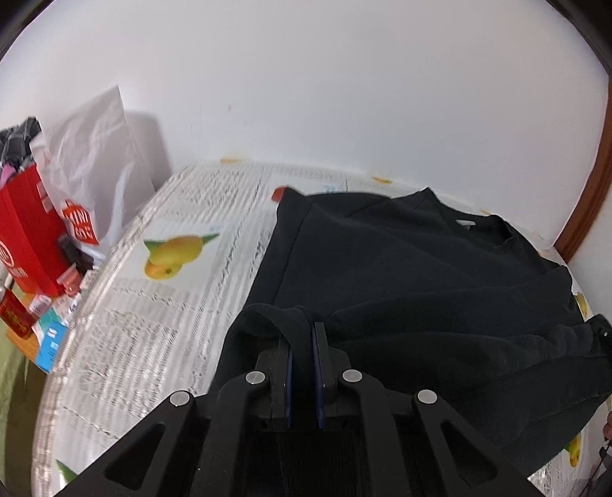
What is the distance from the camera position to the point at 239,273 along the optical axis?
0.21m

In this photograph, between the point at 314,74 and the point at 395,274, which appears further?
the point at 314,74

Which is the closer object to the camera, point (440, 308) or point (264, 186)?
point (440, 308)

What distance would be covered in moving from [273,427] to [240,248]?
0.18m

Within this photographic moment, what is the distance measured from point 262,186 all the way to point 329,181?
0.10 m

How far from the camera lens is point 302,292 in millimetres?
187

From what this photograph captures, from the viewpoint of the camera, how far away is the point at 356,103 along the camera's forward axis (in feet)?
1.00

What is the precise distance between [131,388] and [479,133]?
0.54m

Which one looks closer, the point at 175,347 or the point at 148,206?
the point at 175,347

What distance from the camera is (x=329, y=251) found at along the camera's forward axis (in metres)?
0.21

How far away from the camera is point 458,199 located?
15.08 inches

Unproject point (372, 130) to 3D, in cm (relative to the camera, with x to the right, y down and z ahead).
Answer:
(10.1, -17.9, 32.9)

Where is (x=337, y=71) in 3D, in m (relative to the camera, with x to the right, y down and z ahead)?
(0.046, -0.252, 0.277)

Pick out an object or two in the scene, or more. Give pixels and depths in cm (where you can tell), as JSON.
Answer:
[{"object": "white plastic bag", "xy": [94, 163]}, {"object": "glossy cloth", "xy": [165, 309], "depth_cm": 16.8}, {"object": "red paper bag", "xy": [23, 238]}, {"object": "black sweatshirt", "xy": [403, 262]}]

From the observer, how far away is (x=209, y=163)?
35.2 cm

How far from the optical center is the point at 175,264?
0.20 m

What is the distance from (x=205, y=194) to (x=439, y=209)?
1.011ft

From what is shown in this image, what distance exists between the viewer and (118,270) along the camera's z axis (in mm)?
186
